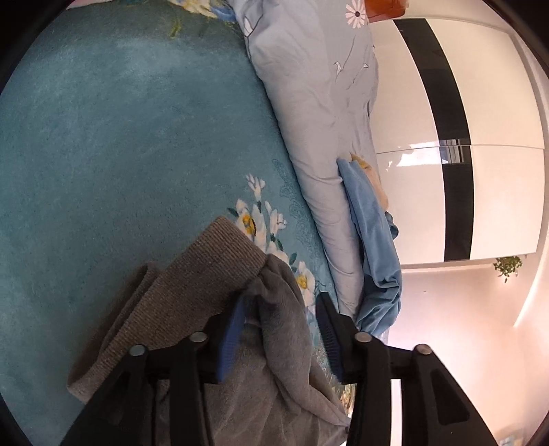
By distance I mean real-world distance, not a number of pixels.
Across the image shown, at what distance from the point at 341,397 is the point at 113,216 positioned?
2.178ft

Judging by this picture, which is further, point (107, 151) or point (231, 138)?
point (231, 138)

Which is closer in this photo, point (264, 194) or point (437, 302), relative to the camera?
point (264, 194)

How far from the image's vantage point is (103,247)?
0.330ft

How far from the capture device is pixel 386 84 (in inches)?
40.55

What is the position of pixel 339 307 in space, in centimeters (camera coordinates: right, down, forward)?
(13.7, 14.8, 44.0)

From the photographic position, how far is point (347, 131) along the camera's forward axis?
602mm

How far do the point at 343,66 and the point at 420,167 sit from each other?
3.613ft

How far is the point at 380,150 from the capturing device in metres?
1.336

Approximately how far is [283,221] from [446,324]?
2982mm

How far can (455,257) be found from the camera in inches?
55.30

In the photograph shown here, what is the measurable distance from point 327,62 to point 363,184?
247mm

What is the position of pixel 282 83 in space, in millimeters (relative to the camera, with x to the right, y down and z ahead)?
(6, -224, 240)

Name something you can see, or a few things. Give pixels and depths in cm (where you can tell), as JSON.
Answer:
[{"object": "crumpled blue cloth", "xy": [376, 240], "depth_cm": 39.0}, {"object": "teal plush floral bed blanket", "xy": [113, 144], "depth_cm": 10.3}, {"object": "ribbed hem", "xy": [206, 274]}]

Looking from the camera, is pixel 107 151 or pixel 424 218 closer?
pixel 107 151

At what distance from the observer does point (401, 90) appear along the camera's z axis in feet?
3.288

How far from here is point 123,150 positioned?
0.110m

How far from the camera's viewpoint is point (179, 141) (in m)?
0.153
